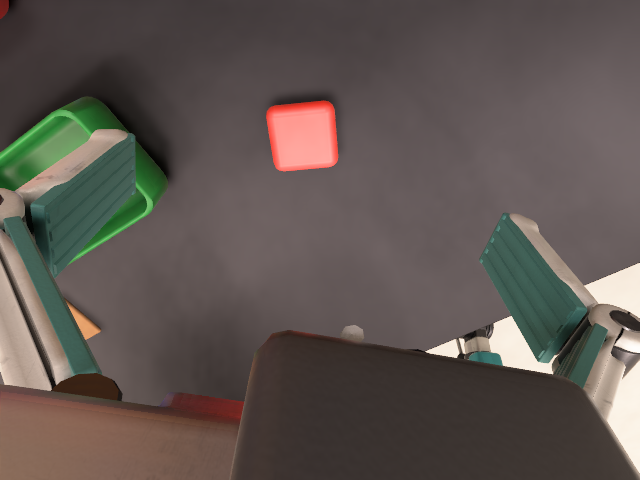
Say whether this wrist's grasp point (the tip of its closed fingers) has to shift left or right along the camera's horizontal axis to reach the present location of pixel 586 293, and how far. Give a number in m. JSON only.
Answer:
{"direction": "right", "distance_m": 0.082}

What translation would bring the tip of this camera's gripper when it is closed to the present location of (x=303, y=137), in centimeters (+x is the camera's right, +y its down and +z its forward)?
(-1.0, -4.4, 7.8)

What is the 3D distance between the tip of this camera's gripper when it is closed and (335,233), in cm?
12.7

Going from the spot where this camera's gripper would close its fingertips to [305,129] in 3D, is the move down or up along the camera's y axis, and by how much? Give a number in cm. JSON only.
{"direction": "up", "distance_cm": 4.8}

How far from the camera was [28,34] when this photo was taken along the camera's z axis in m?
0.233

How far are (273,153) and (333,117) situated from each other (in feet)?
0.137

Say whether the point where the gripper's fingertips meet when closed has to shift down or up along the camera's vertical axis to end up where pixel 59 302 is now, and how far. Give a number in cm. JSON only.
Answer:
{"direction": "down", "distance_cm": 2.8}

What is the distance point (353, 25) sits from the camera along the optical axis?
231mm

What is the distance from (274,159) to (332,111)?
4.5cm

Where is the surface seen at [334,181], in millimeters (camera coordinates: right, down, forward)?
(9, -38, 277)

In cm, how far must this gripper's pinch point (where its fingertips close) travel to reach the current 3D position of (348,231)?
12.7

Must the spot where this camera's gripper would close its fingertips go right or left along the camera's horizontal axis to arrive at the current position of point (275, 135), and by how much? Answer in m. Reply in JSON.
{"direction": "left", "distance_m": 0.026}

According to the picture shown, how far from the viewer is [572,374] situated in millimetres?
100

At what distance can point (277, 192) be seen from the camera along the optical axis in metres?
0.281

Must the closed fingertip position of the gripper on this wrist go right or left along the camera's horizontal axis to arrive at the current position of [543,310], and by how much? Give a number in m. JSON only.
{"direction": "right", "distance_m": 0.071}

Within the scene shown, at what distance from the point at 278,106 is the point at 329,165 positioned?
1.79 inches

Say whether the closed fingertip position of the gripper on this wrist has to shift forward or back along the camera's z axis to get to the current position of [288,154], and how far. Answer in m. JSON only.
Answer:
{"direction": "forward", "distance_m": 0.083}

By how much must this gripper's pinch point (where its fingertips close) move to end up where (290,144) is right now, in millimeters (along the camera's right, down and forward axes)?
(-18, -40, 80)

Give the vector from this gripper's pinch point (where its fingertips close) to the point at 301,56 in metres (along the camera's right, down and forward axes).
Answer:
(-0.011, -0.086, 0.066)

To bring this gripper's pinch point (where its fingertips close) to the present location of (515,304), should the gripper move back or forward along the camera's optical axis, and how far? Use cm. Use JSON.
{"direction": "back", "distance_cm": 1.9}
